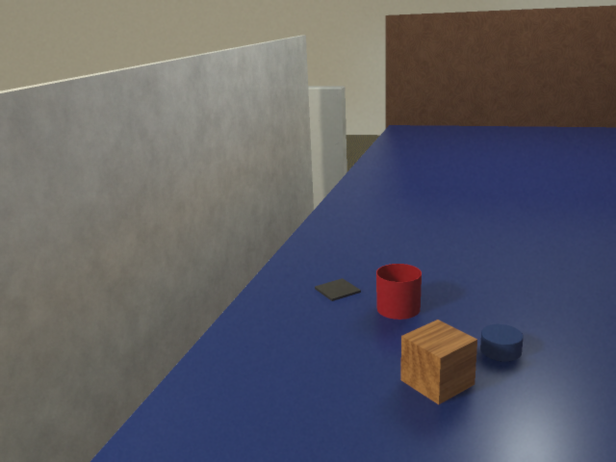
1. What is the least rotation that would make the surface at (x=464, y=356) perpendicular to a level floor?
0°
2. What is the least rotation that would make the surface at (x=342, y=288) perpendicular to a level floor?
90°
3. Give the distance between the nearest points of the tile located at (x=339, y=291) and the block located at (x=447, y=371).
19.3 cm
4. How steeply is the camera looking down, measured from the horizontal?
20°
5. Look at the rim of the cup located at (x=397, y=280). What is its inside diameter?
5.6 cm
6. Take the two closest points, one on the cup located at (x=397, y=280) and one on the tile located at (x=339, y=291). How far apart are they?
4.1 cm
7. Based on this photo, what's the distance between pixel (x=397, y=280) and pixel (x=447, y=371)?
22.8 cm
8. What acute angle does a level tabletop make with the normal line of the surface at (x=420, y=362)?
0°
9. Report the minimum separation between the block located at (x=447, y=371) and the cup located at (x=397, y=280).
10.2 cm
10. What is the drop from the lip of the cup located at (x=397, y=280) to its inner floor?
4.8 cm
